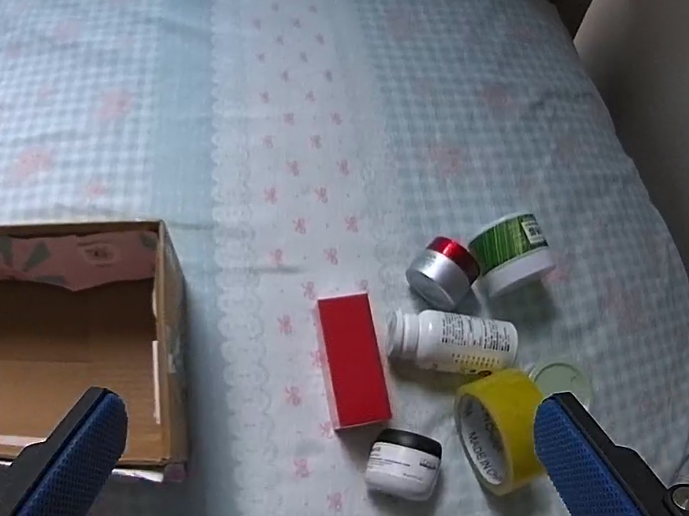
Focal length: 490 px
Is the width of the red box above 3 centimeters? Yes.
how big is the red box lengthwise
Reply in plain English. Maybe 10.3 centimeters.
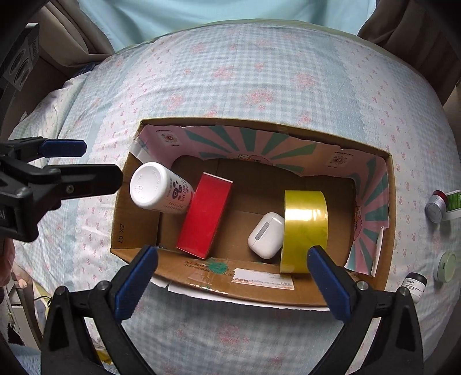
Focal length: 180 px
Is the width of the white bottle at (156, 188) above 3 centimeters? Yes.
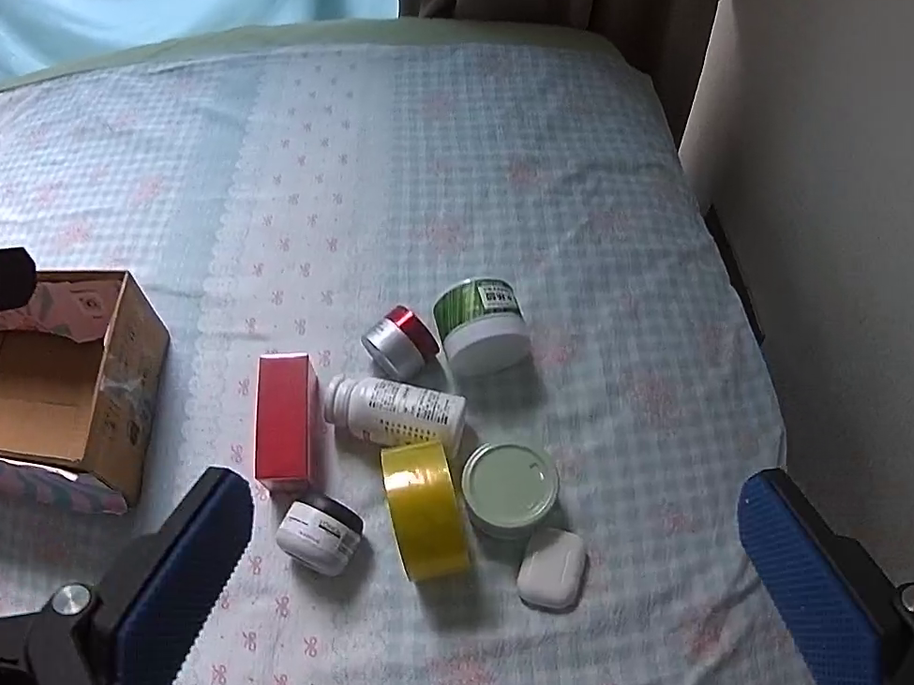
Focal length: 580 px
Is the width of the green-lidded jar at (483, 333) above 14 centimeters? No.
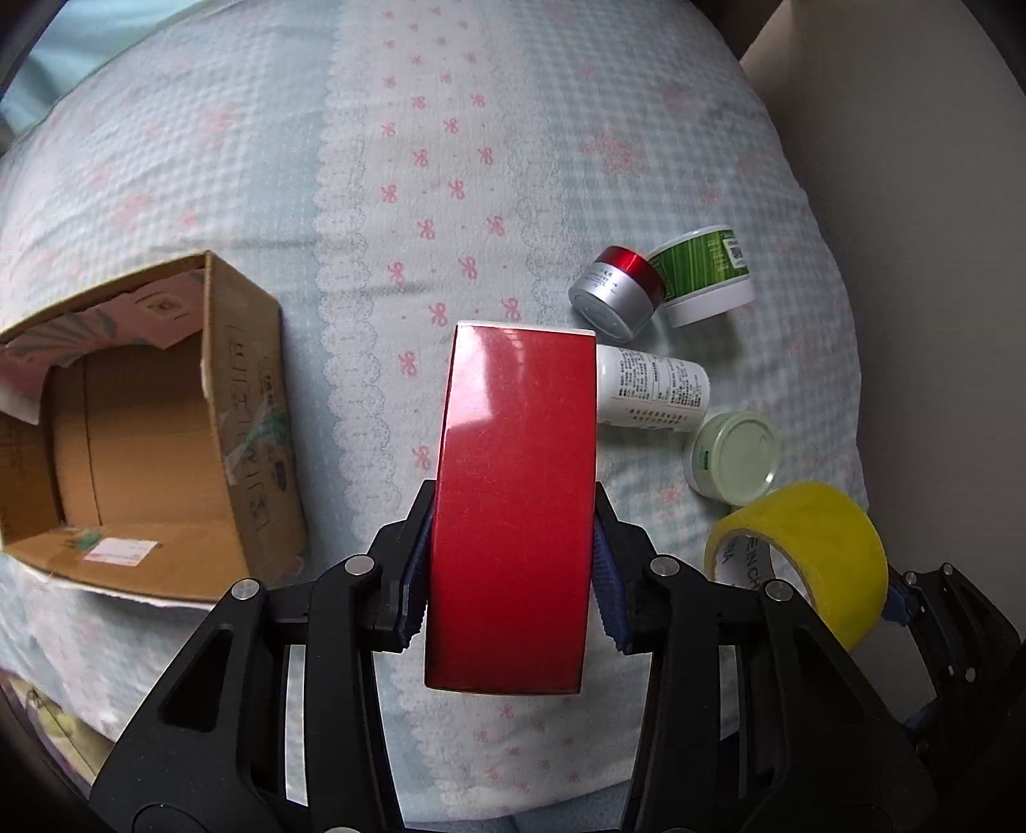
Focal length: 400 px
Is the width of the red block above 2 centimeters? Yes.
